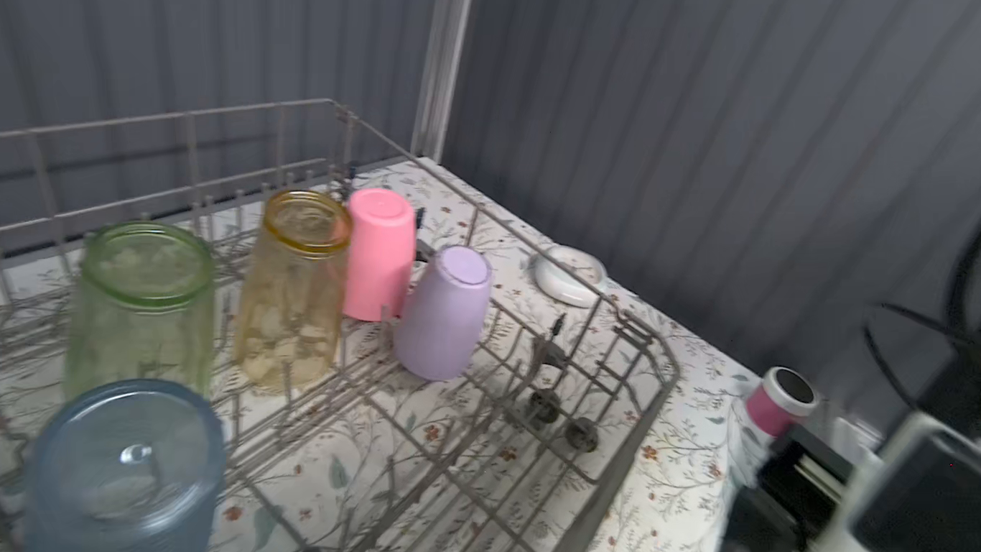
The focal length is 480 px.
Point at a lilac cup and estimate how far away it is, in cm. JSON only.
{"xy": [440, 328], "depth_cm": 41.9}
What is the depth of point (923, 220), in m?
0.565
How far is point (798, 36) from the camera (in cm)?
56.5
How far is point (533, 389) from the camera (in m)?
0.537
